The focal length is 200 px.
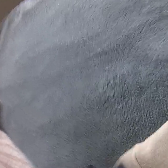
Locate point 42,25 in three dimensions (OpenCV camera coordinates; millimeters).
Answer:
(-81, -115, 364)

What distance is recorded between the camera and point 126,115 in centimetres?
16.9

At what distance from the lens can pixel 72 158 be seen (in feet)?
0.610

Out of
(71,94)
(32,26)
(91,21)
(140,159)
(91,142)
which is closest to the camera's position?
(140,159)

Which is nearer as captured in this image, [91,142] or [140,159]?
[140,159]

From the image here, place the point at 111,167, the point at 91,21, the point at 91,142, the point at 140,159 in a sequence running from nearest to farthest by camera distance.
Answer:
the point at 140,159, the point at 111,167, the point at 91,142, the point at 91,21

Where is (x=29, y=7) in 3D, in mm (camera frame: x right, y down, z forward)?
(-141, -198, 464)

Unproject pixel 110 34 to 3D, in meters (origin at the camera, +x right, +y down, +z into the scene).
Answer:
(0.031, -0.061, 0.231)

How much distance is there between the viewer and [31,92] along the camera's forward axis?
28.3 centimetres

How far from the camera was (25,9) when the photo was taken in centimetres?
47.8

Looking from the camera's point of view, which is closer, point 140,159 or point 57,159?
point 140,159

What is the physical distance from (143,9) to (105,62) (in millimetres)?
82

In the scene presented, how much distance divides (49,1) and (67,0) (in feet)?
0.236

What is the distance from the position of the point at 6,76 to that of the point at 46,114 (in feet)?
0.581

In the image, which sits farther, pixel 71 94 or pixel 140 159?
pixel 71 94

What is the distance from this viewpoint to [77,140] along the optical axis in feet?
0.629

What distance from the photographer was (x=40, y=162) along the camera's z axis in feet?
0.693

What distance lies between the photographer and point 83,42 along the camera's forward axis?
0.257 meters

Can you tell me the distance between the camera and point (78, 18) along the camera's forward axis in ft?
0.962

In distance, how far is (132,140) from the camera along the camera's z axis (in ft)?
0.510

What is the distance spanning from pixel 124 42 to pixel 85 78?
0.060 m

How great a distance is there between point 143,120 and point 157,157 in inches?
1.92

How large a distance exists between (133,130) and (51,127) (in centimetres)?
10.3
